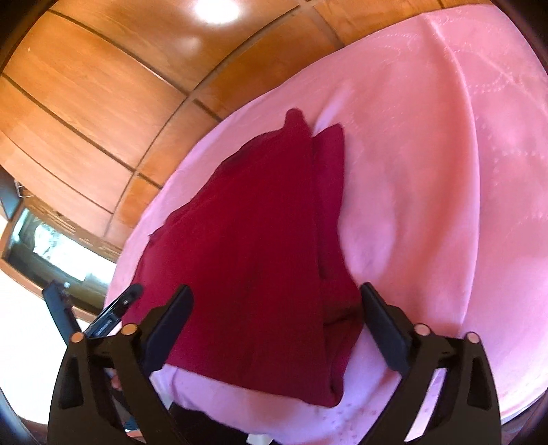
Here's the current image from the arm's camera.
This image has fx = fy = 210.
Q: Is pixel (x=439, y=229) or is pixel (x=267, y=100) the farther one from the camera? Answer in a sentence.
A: Comparing pixel (x=267, y=100) and pixel (x=439, y=229), the more distant object is pixel (x=267, y=100).
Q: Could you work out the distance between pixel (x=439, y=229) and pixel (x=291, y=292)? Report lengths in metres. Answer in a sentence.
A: The direct distance between pixel (x=439, y=229) and pixel (x=291, y=292) works out to 0.096 metres.
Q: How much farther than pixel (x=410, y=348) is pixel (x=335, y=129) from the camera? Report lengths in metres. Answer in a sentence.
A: Pixel (x=335, y=129) is farther from the camera than pixel (x=410, y=348) by 0.114 metres.
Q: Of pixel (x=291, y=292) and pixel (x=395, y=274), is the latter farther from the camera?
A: No
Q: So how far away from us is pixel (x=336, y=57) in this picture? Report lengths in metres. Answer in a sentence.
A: Pixel (x=336, y=57) is at a depth of 0.273 metres.
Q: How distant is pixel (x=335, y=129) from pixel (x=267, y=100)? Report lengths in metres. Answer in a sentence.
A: The 3D distance between pixel (x=267, y=100) and pixel (x=335, y=129) comes to 0.252 metres.
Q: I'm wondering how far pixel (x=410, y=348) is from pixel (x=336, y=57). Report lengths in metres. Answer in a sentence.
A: From pixel (x=336, y=57) to pixel (x=410, y=348) it is 0.418 metres.
